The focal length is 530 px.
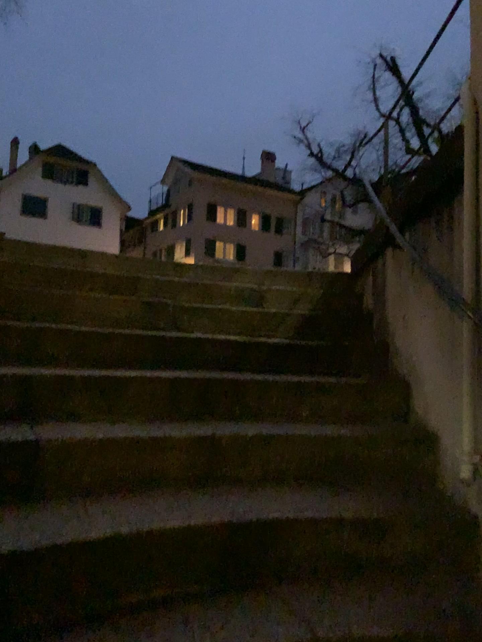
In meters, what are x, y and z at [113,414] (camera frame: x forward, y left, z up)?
(1.92, 0.46, -0.36)

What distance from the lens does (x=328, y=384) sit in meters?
2.36

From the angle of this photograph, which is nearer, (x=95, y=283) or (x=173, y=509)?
(x=173, y=509)

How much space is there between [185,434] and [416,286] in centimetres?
105

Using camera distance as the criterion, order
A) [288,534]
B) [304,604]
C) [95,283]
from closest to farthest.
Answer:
[304,604] < [288,534] < [95,283]

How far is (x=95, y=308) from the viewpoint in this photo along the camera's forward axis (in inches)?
103

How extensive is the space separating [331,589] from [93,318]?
162 centimetres

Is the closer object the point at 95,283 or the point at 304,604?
the point at 304,604

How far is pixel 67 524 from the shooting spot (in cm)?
140

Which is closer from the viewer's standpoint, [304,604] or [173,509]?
[304,604]

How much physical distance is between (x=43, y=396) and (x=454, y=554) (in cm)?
141

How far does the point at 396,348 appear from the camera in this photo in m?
2.38

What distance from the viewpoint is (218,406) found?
6.95 feet

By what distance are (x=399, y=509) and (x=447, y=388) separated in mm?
431

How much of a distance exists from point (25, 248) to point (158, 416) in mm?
1544

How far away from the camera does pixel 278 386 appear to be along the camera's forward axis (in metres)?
2.30

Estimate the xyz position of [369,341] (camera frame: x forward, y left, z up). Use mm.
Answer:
(2709, -655, -137)

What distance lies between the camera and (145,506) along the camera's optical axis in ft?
5.15

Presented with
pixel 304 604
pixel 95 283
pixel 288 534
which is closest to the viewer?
pixel 304 604

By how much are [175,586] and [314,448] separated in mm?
700

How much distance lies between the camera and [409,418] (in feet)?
6.82

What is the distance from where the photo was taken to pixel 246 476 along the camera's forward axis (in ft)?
5.89

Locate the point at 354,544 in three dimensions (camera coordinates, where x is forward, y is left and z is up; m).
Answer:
(1.53, -0.33, -0.66)
